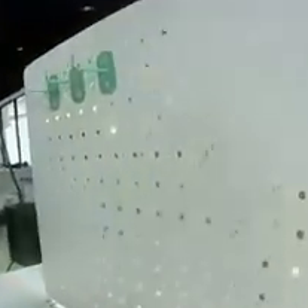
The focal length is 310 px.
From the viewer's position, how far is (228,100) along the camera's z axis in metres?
0.222

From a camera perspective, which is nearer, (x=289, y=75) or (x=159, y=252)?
(x=289, y=75)

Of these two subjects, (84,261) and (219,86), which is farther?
(84,261)

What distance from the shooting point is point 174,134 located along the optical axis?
25.8 centimetres

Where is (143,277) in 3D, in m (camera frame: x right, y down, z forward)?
(-0.006, 0.120, 0.292)

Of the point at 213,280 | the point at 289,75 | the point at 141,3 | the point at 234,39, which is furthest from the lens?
the point at 141,3

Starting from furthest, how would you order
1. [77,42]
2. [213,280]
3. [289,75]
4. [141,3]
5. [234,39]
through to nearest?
1. [77,42]
2. [141,3]
3. [213,280]
4. [234,39]
5. [289,75]

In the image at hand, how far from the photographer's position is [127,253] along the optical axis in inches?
12.09

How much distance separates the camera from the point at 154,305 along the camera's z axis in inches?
11.17

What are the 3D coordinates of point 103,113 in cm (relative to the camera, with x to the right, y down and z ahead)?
(-5.0, -4.1, 31.5)

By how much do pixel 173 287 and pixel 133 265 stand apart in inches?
2.12

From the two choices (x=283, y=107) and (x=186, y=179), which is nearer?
(x=283, y=107)

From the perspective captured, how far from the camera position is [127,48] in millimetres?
283

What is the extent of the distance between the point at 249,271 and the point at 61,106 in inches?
10.85

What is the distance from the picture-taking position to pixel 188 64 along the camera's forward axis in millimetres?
242

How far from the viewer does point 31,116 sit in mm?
421

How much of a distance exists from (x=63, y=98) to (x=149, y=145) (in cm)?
14.6

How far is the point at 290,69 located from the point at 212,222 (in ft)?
0.415

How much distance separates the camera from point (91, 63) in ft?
1.048

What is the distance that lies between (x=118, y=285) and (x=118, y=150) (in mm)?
144

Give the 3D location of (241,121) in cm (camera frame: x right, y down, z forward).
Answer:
(6.3, -2.4, 21.7)

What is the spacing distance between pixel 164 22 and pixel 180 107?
74mm

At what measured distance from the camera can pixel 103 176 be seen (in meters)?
0.324
